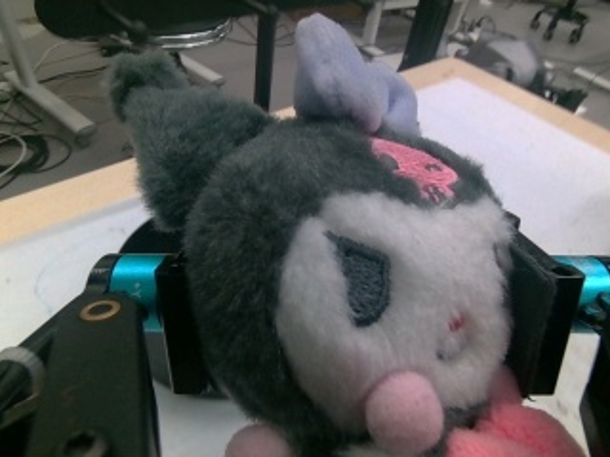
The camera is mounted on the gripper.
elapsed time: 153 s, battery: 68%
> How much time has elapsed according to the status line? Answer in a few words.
153 seconds
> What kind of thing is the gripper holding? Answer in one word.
Plush
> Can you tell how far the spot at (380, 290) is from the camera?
6.6 cm from the camera.
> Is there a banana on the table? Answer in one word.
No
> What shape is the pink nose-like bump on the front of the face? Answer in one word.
Round
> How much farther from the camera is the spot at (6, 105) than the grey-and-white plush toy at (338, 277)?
144.3 cm.
